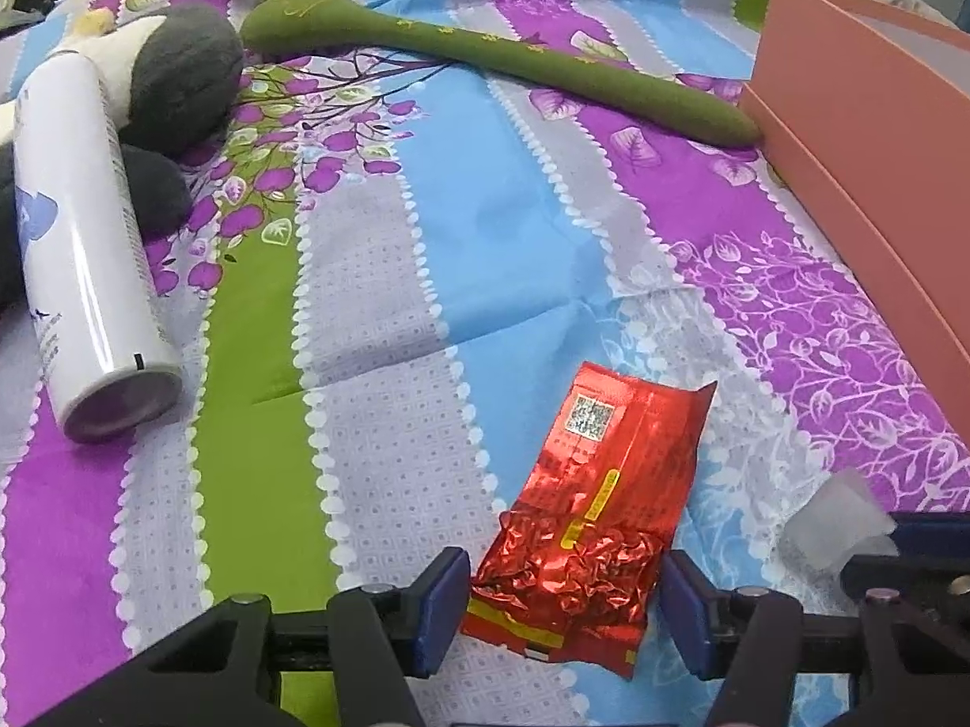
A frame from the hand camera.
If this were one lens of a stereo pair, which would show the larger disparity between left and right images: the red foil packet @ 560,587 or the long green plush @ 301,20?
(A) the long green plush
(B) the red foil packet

(B)

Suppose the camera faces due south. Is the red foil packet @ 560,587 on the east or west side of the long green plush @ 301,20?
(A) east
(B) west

(B)

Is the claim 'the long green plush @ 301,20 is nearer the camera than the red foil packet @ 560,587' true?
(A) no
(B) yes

(A)

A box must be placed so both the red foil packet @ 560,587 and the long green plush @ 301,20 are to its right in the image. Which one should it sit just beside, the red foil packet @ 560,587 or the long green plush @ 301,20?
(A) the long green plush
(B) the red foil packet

(A)

